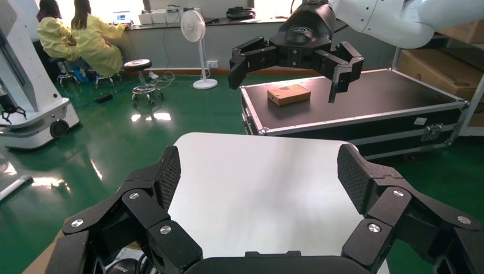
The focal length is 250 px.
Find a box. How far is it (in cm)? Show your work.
Position in the image: (285, 95)
Opposite edges: (268, 99), (307, 90)
Apparent span = sqrt((307 - 268)^2 + (99 - 90)^2) = 40 px
Actual span ≈ 25.8 cm
Distance from the camera = focal length * actual span / apparent span = 250 * 25.8 / 40 = 161.2 cm
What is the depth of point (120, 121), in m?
2.39
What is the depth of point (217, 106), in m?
2.62
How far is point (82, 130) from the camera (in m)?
2.27
